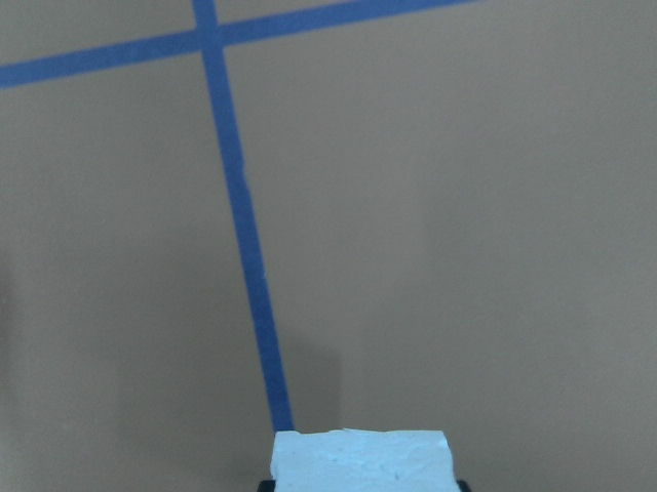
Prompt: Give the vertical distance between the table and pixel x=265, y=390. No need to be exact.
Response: It's 0 mm up.

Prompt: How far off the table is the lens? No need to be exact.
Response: The camera is at 224 mm.

